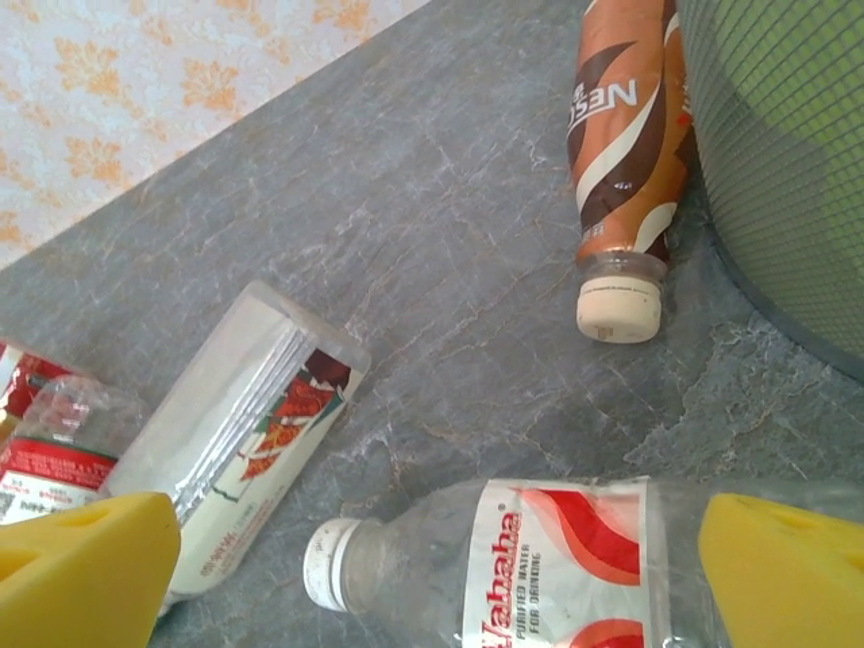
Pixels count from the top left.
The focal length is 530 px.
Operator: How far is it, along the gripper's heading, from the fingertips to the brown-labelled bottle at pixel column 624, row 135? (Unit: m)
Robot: 0.157 m
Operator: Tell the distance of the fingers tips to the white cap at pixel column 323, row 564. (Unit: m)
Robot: 0.112 m
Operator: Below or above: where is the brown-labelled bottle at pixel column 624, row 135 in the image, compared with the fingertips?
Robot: above
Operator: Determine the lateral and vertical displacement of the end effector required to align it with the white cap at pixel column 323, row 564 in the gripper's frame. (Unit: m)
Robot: left by 0.041 m, down by 0.086 m
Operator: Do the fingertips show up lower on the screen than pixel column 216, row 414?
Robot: yes
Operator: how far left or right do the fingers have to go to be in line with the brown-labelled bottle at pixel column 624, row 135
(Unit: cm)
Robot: right by 7.6 cm
